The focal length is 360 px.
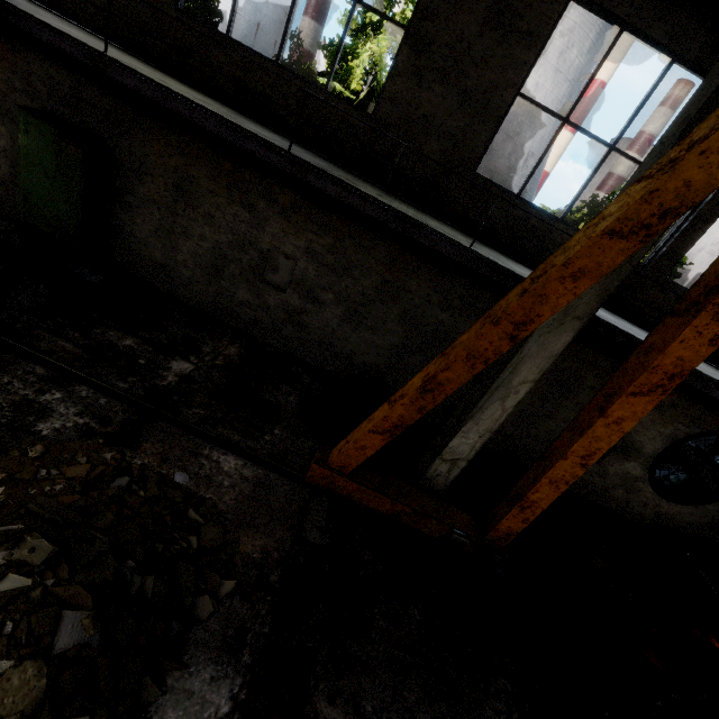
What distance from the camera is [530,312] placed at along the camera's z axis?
3.21 m

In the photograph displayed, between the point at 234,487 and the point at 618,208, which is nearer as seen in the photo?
the point at 618,208

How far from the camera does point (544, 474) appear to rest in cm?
437

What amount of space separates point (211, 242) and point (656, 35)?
8199 millimetres

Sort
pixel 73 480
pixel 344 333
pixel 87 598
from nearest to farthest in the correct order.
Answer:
pixel 87 598 < pixel 73 480 < pixel 344 333

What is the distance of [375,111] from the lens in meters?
6.21

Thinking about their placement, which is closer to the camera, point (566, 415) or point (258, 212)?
point (258, 212)

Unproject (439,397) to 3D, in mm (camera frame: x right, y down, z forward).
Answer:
(894, 419, 4000)

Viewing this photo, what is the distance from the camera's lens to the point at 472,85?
19.3 feet

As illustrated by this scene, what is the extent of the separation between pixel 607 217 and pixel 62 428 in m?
6.34

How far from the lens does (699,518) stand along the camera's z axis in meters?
8.92

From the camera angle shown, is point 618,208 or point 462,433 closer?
point 618,208

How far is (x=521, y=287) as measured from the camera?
329 cm

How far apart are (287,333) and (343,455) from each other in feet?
13.5

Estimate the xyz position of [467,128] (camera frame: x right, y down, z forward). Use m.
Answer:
(1.85, -3.94, 6.13)

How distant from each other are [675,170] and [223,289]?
7.66 meters

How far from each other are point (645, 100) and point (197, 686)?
378 inches

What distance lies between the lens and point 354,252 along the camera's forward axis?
23.9 ft

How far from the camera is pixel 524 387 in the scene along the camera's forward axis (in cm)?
480

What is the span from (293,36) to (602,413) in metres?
14.3

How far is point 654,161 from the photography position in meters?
3.74

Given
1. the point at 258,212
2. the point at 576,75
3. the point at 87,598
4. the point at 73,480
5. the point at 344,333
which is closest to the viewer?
the point at 87,598

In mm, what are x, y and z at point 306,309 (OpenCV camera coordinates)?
(-1184, -1109, 7977)
